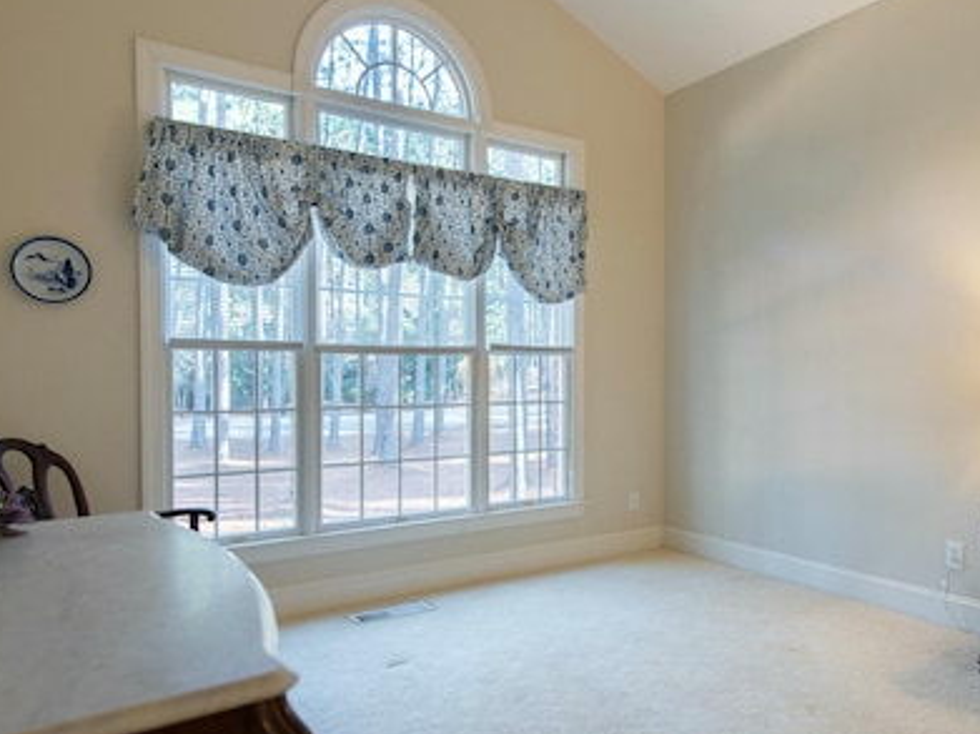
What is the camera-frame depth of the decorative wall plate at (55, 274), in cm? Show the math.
Edges: (8, 269), (93, 269)
True size parallel to the image plane ~ 36.2 cm
Size in the image = 93 - 8 = 85 px
Focal length ~ 750 px
Depth = focal length * true size / size in the image = 750 * 36.2 / 85 = 319.4 cm
